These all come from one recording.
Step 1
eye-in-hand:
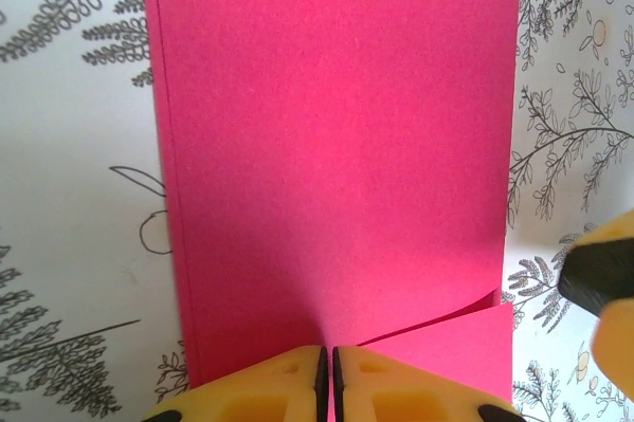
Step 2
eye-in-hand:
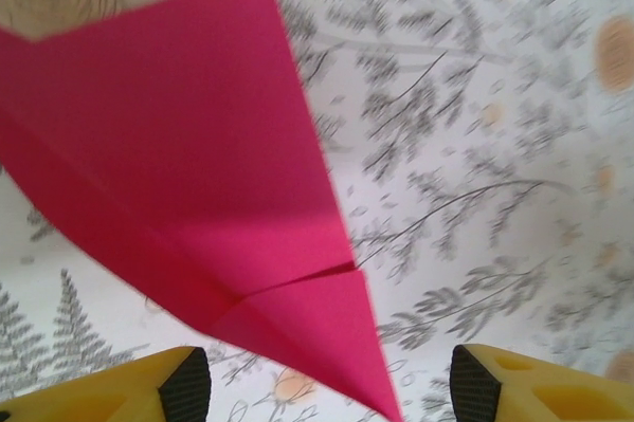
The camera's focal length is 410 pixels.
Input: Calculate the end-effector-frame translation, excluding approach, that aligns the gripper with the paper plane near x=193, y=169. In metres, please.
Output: 0.046 metres to the left / 0.024 metres up
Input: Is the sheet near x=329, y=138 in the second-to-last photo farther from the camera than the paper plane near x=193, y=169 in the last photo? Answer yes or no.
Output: No
